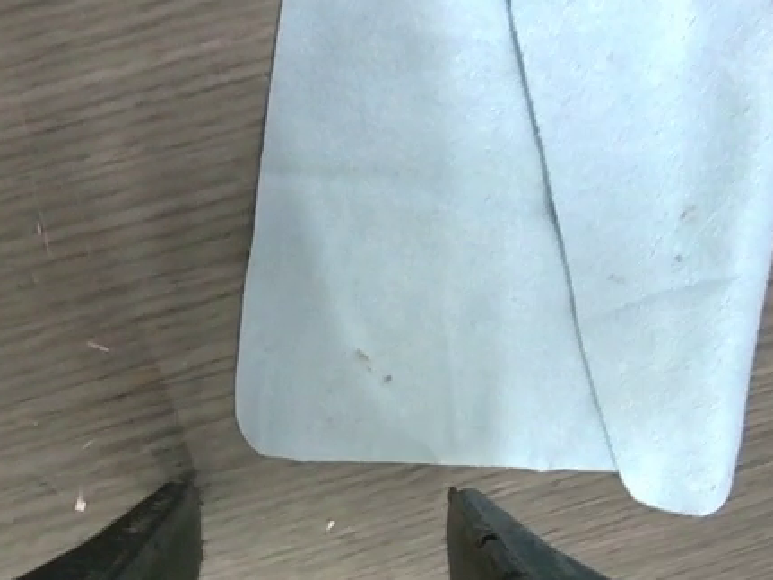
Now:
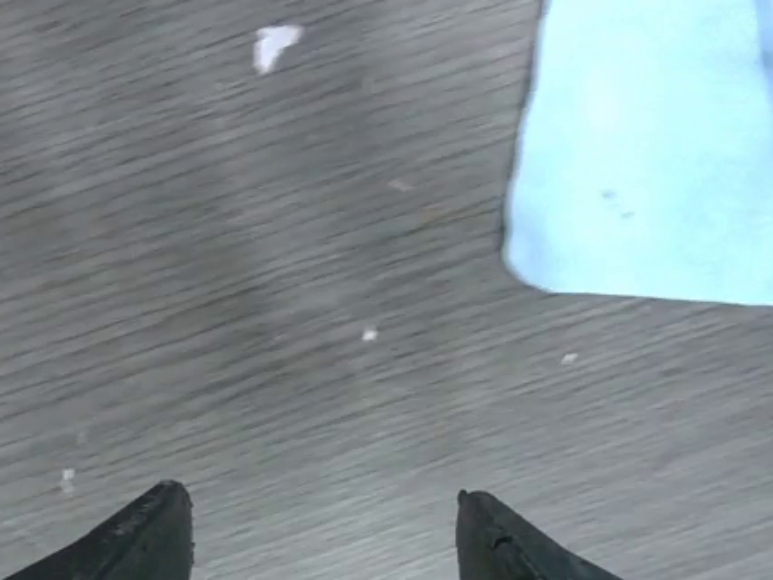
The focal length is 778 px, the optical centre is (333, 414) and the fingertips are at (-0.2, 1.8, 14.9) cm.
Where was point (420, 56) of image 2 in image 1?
[107, 199]
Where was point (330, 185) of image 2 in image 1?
[7, 346]
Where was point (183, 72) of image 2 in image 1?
out of view
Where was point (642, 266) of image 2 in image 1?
[409, 429]
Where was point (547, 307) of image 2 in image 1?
[299, 475]
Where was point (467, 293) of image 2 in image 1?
[197, 461]
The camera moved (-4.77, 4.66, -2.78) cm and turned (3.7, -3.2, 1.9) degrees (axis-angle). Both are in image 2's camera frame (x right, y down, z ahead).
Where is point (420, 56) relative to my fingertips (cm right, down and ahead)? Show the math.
In image 1: (107, 199)
Lens distortion: small
With the camera's turn undone = (107, 199) rotated by (-3.7, 3.2, -1.9) degrees = (151, 262)
Parallax in x = 151 - 420 = -269 px
Pixels from centre = 151 - 333 = -182 px
Depth = (focal length * move right - pixels from centre * move ahead) / parallax = (778 * (-4.77) - (-182) * (-2.78)) / (-269) = (-3711.06 - 505.96) / (-269) = -4217.02 / (-269) = 15.7 cm
Right of the camera = (x - centre x) * depth / focal length = (420 - 333) * 15.7 / 778 = 1.8 cm
Down from the camera = (y - centre y) * depth / focal length = (56 - 414) * 15.7 / 778 = -7.2 cm
Offset = (right, down, depth) - fingertips = (1.8, -7.2, 15.7) - (-0.2, 1.8, 14.9) = (2.0, -9.0, 0.8) cm
Would closing now pinch that exact spot? no
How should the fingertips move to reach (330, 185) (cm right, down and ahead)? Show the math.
In image 1: (7, 346)
Lens distortion: small
With the camera's turn undone = (7, 346) rotated by (-3.7, 3.2, -1.9) degrees = (57, 407)
Parallax in x = 57 - 330 = -273 px
Pixels from centre = 57 - 333 = -276 px
Depth = (focal length * move right - pixels from centre * move ahead) / parallax = (778 * (-4.77) - (-276) * (-2.78)) / (-273) = (-3711.06 - 767.28) / (-273) = -4478.34 / (-273) = 16.4 cm
Right of the camera = (x - centre x) * depth / focal length = (330 - 333) * 16.4 / 778 = -0.1 cm
Down from the camera = (y - centre y) * depth / focal length = (185 - 414) * 16.4 / 778 = -4.8 cm
Offset = (right, down, depth) - fingertips = (-0.1, -4.8, 16.4) - (-0.2, 1.8, 14.9) = (0.1, -6.6, 1.5) cm
Would closing now pinch that exact spot? no
